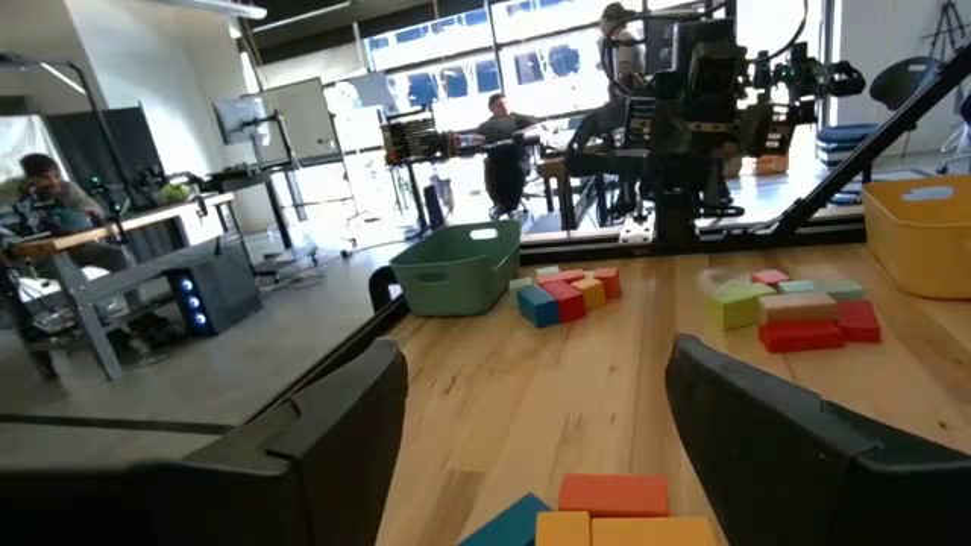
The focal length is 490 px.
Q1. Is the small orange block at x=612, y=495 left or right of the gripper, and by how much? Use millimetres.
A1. 60 mm to the right

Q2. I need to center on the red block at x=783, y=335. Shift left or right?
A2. right

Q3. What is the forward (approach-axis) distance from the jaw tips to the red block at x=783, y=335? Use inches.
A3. around 11.1 in

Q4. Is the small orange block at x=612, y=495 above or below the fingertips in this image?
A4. below

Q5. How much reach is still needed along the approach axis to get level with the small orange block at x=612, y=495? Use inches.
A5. around 5.0 in

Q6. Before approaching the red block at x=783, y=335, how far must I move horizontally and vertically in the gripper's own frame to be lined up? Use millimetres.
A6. 242 mm to the right, then 135 mm down

